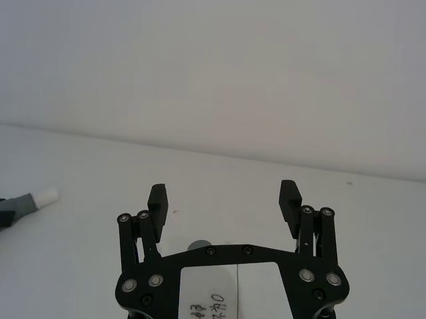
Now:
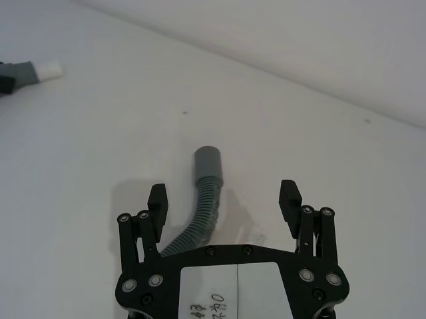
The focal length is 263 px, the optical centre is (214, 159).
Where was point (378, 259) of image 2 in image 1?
out of view
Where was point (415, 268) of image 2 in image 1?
out of view
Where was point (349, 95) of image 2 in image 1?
[319, 166]
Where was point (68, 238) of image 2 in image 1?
out of view
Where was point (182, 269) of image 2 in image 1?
on the gripper
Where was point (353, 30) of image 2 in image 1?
[302, 114]
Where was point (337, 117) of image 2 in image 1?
[313, 188]
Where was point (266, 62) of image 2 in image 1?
[238, 153]
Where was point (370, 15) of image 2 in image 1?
[311, 101]
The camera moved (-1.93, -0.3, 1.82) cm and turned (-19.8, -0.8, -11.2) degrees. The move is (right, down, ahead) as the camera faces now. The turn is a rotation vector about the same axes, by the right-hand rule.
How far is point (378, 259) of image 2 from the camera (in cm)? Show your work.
Same point in image 1: out of view, so can't triangulate
Depth by eye ≈ 23.9 cm
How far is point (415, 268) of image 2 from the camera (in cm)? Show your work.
Same point in image 1: out of view, so can't triangulate
Depth by eye ≈ 24.0 cm
